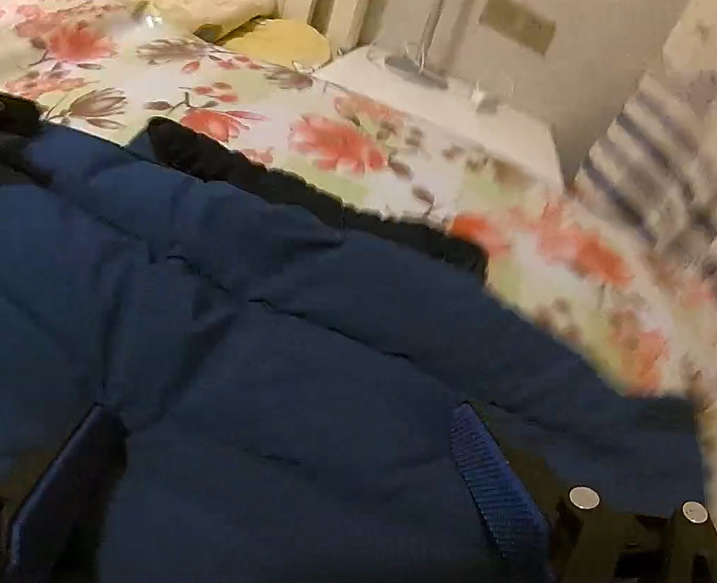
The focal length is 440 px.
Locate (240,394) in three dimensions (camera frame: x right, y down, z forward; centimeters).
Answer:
(-3.1, 2.8, 11.2)

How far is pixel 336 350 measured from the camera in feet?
0.413

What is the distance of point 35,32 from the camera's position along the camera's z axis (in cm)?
28.8

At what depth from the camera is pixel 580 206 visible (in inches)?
14.74

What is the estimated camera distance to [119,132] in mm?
254

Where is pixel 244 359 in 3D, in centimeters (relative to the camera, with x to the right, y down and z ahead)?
(-3.1, 1.9, 11.8)

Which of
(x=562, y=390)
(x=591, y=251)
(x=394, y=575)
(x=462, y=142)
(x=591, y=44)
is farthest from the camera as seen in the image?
(x=591, y=44)

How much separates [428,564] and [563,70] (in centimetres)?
108.8

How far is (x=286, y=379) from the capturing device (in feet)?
0.382

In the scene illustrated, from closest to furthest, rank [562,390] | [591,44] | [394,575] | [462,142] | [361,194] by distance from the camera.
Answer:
1. [394,575]
2. [562,390]
3. [361,194]
4. [462,142]
5. [591,44]

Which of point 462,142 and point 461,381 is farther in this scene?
point 462,142

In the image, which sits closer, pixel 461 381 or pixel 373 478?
pixel 373 478

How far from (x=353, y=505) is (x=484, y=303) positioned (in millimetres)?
80

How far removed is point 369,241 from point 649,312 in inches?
11.28

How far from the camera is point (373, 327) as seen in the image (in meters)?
0.133

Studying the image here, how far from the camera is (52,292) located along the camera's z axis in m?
0.116

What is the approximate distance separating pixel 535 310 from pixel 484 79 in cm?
89.1

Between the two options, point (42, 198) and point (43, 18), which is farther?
point (43, 18)

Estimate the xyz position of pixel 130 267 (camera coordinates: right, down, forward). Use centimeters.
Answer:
(-7.3, -0.8, 12.8)

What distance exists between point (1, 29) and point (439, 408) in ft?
1.576

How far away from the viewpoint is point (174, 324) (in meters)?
0.119

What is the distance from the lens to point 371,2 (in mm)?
900

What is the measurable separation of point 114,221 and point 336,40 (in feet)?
3.261
